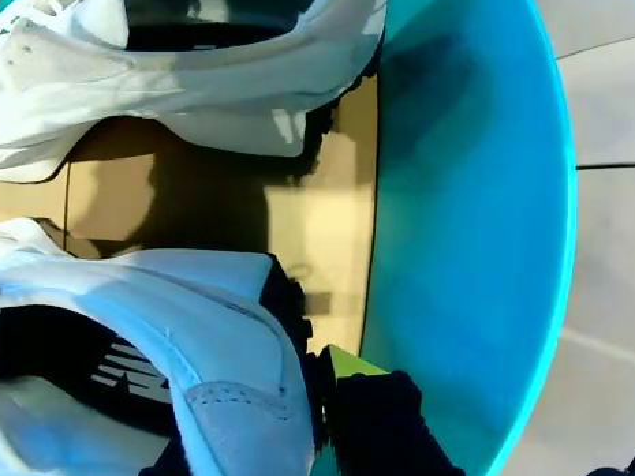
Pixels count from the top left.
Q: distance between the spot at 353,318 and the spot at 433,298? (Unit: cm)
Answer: roughly 8 cm
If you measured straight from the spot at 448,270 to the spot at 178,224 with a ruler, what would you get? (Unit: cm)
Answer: roughly 15 cm
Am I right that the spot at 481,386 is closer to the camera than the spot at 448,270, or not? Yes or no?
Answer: yes
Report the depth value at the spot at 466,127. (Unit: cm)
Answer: roughly 11 cm
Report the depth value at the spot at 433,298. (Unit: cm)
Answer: roughly 13 cm
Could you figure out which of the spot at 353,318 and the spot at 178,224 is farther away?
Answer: the spot at 353,318
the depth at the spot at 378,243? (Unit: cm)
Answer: roughly 19 cm
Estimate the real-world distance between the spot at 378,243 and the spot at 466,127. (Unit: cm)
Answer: roughly 10 cm
